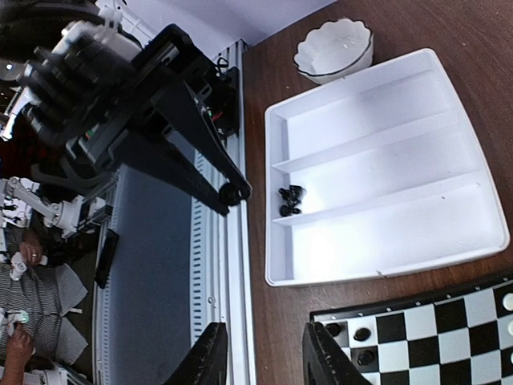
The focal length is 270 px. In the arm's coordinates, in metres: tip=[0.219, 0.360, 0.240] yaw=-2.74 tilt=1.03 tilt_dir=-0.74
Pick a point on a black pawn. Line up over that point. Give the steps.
Black pawn: at (362, 334)
Spot straight below the gripper: (381, 316)
Gap right in the picture ≈ -0.022 m
Gap up in the picture ≈ -0.018 m
Picture right, in the arm's axes = (cos(yaw), sin(yaw)) = (cos(-2.74), sin(-2.74)) = (-0.920, -0.391)
Picture up, in the arm's axes = (-sin(yaw), cos(yaw)) = (0.391, -0.920)
Move = gap right × picture right + gap up × picture up = -0.022 × (-0.920, -0.391) + (-0.018) × (0.391, -0.920) = (0.013, 0.025) m
Goal = tip + move = (0.219, 0.360) + (0.013, 0.025) = (0.232, 0.385) m
Distance to move = √(0.013² + 0.025²) = 0.028 m
Lined up before moving (within 0.02 m)? 0.028 ≥ 0.02, so no
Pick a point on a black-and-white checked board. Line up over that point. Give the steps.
Black-and-white checked board: at (447, 337)
Spot straight below the gripper: (381, 316)
Gap right in the picture ≈ 0.067 m
Gap up in the picture ≈ -0.034 m
Picture right, in the arm's axes = (cos(yaw), sin(yaw)) = (cos(-2.74), sin(-2.74)) = (-0.920, -0.391)
Picture up, in the arm's axes = (-sin(yaw), cos(yaw)) = (0.391, -0.920)
Move = gap right × picture right + gap up × picture up = 0.067 × (-0.920, -0.391) + (-0.034) × (0.391, -0.920) = (-0.075, 0.005) m
Goal = tip + move = (0.219, 0.360) + (-0.075, 0.005) = (0.144, 0.365) m
Distance to move = √((-0.075)² + 0.005²) = 0.075 m
Lined up before moving (within 0.02 m)? 0.075 ≥ 0.02, so no
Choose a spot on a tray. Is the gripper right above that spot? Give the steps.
Tray: at (380, 146)
Spot straight below the gripper: (381, 316)
Gap right in the picture ≈ 0.033 m
Gap up in the picture ≈ 0.204 m
Picture right, in the arm's axes = (cos(yaw), sin(yaw)) = (cos(-2.74), sin(-2.74)) = (-0.920, -0.391)
Picture up, in the arm's axes = (-sin(yaw), cos(yaw)) = (0.391, -0.920)
Move = gap right × picture right + gap up × picture up = 0.033 × (-0.920, -0.391) + 0.204 × (0.391, -0.920) = (0.049, -0.201) m
Goal = tip + move = (0.219, 0.360) + (0.049, -0.201) = (0.268, 0.159) m
Distance to move = √(0.049² + (-0.201)²) = 0.207 m
Lined up (within 0.02 m)? 0.207 ≥ 0.02, so no
